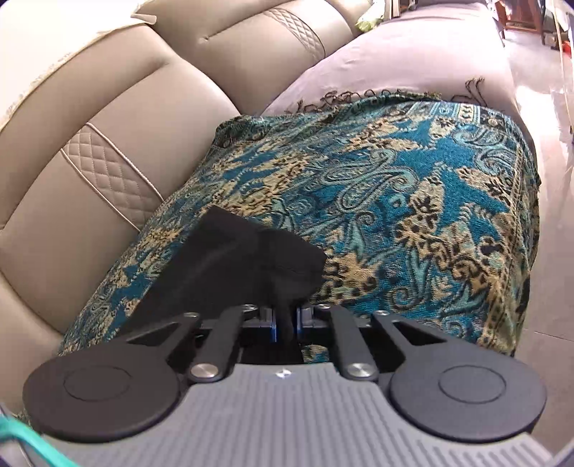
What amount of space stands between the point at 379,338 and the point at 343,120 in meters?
0.30

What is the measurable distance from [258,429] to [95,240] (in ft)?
1.61

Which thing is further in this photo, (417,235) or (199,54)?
(199,54)

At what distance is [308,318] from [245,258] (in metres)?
0.09

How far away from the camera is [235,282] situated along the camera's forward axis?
0.17m

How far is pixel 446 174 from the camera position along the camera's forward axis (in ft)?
0.59

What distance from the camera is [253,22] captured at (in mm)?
575

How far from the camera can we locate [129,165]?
0.42m

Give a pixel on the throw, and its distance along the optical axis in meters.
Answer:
(413, 201), 0.176 meters

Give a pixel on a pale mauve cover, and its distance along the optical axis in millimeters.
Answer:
(395, 61), 396 millimeters

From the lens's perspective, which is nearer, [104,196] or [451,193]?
[451,193]

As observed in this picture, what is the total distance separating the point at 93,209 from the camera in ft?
1.28

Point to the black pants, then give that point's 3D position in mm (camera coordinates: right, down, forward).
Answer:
(244, 259), at (-27, 18, 177)

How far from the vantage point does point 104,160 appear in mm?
396

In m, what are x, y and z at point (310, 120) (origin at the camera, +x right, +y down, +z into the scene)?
(0.037, -0.167, 0.377)

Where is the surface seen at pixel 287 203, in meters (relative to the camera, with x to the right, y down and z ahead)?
(0.002, -0.024, 0.231)

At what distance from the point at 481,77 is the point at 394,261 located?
333mm

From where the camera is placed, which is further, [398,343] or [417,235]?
[417,235]

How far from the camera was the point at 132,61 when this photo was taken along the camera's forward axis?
17.07 inches

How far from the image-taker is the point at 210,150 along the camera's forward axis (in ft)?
1.60
